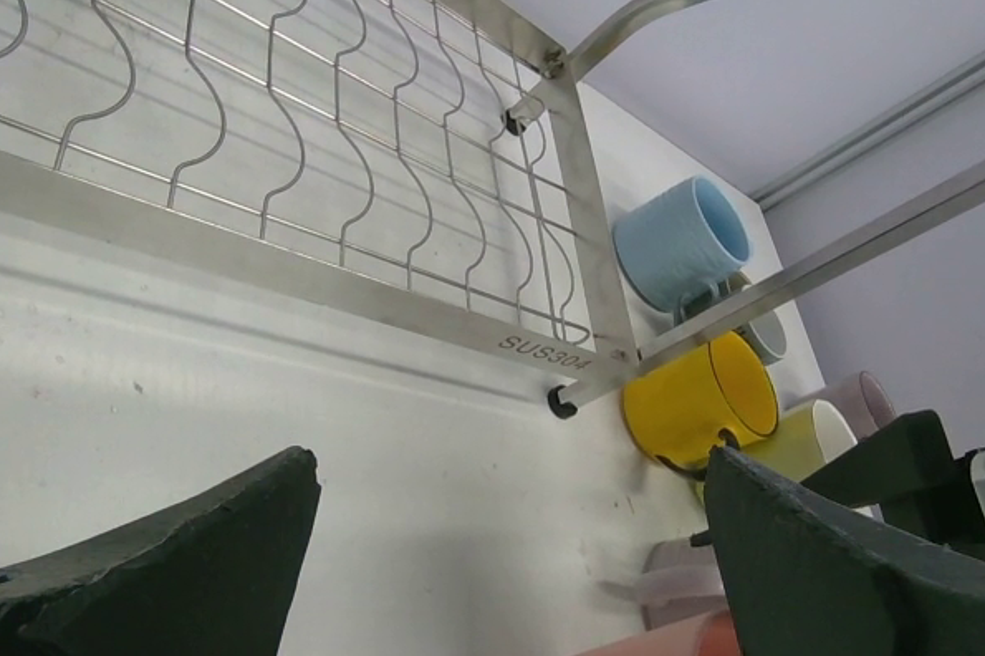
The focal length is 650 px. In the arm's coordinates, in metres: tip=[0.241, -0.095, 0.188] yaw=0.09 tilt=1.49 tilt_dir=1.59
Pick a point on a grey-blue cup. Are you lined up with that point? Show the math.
Grey-blue cup: at (682, 242)
Going straight down, the gripper lands at: (223, 597)
Offset right in the picture ≈ 0.281 m
Offset up in the picture ≈ 0.335 m
Picture right, in the arm's axes = (cos(yaw), sin(yaw)) = (cos(0.09), sin(0.09)) = (0.996, 0.090)
Picture up, in the arm's axes = (-sin(yaw), cos(yaw)) = (-0.090, 0.996)
Move = offset right × picture right + offset up × picture up = 0.281 × (0.996, 0.090) + 0.335 × (-0.090, 0.996) = (0.250, 0.359) m
Target = tip + move = (0.241, -0.095) + (0.250, 0.359) = (0.491, 0.264) m
Distance to move = √(0.250² + 0.359²) = 0.437 m
Lined up (within 0.02 m)? 0.437 ≥ 0.02, so no
